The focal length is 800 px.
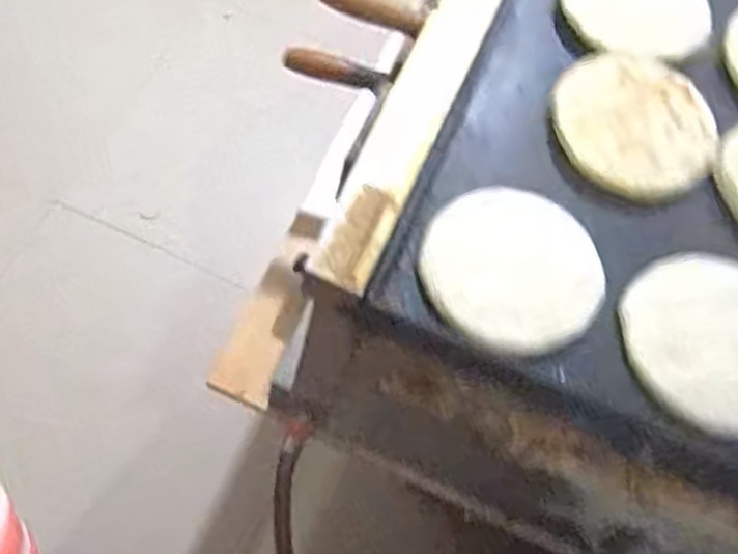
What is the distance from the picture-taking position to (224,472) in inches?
49.87

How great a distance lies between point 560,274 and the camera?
57.9 cm

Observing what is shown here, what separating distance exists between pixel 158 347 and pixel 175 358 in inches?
1.66

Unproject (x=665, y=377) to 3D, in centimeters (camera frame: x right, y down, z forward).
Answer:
(20.3, 6.9, 57.8)

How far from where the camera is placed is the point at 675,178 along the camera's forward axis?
2.063ft

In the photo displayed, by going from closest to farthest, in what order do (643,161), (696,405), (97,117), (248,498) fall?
1. (696,405)
2. (643,161)
3. (248,498)
4. (97,117)

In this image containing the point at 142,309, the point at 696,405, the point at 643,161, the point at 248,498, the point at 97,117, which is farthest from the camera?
the point at 97,117

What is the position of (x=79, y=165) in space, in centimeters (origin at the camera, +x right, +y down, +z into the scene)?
(-57.6, -22.1, 153.2)

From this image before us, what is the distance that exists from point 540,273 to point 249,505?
2.766 feet

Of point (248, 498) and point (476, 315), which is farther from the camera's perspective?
point (248, 498)

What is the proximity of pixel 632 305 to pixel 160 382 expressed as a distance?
3.113 ft

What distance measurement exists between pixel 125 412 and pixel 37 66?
0.780 m

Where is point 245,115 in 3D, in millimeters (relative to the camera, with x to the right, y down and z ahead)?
(-252, -327, 1592)

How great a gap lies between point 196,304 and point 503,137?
0.871 metres

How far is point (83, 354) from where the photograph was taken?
4.525 ft

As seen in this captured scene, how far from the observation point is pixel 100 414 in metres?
1.327

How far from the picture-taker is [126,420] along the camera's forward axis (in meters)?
1.323

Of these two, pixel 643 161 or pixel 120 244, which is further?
pixel 120 244

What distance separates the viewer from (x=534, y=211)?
0.597m

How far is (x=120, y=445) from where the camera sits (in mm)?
1300

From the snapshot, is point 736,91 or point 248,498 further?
point 248,498

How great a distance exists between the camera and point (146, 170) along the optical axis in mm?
1534

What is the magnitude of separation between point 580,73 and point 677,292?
0.624ft
